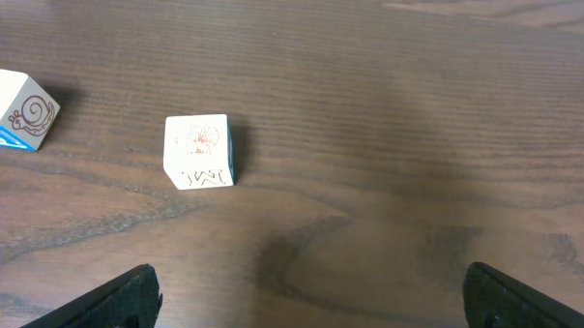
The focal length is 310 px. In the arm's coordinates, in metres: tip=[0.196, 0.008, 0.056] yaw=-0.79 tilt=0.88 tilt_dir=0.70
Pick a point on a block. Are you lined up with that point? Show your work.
Block: at (29, 107)
Spot straight below the gripper: (292, 301)
Error right in the image ≈ -0.140 m
Error up in the image ≈ 0.088 m
Image right, in the arm's axes = (cos(yaw), sin(yaw)) = (cos(-0.79), sin(-0.79)) = (0.704, -0.710)
Image up, in the arm's axes = (-sin(yaw), cos(yaw)) = (0.710, 0.704)
Move = error right · image right + error up · image up = -0.140 · (0.704, -0.710) + 0.088 · (0.710, 0.704) = (-0.036, 0.161) m
Goal = tip + move = (0.196, 0.008) + (-0.036, 0.161) = (0.160, 0.169) m
Length of the move = √((-0.036)² + 0.161²) = 0.165 m
Lined up (within 0.02 m)? 0.165 ≥ 0.02, so no
